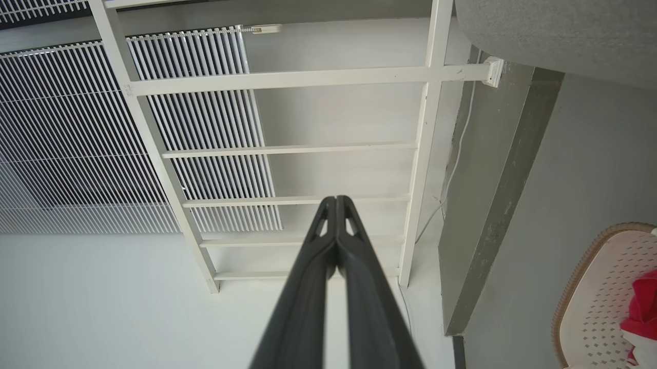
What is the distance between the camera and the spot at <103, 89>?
It's 81.6 cm away.
